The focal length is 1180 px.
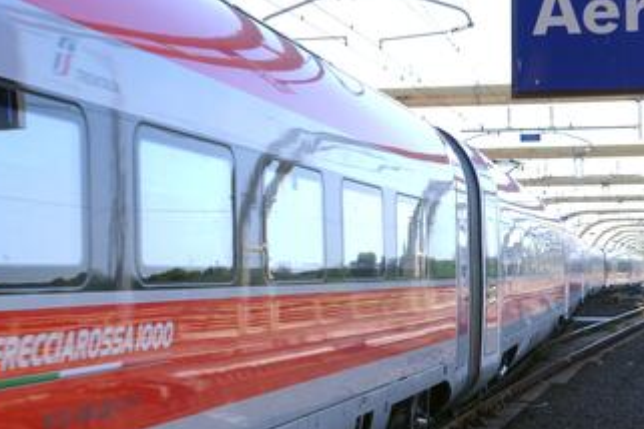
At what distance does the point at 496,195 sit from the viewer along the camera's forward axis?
15.4m

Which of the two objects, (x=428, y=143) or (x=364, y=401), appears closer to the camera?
(x=364, y=401)

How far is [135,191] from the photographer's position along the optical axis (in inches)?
189

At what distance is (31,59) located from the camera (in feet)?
13.5

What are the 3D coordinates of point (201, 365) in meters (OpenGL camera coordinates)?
(-0.53, -0.67, -5.25)

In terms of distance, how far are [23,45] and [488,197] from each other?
35.8 feet

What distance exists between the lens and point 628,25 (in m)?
5.45

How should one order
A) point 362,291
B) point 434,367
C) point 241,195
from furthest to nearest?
point 434,367 → point 362,291 → point 241,195

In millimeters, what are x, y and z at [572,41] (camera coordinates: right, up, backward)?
(1176, 813, -5509)

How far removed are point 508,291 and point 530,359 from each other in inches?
290

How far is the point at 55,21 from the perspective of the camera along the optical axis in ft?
14.2

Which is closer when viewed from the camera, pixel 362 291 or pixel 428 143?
pixel 362 291

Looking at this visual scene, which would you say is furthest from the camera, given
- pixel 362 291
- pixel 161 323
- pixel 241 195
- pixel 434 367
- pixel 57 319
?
pixel 434 367

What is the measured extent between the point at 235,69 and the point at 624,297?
6465cm

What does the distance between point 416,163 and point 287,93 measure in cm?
362

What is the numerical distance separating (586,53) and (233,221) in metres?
1.89

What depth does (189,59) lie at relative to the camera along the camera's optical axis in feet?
18.0

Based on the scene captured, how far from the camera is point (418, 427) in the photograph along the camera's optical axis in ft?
36.3

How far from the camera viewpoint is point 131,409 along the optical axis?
456 centimetres

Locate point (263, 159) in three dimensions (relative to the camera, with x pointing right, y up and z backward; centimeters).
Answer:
(-31, 29, -634)

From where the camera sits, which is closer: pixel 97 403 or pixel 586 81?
pixel 97 403

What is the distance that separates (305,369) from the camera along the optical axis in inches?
270

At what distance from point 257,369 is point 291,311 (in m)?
0.73
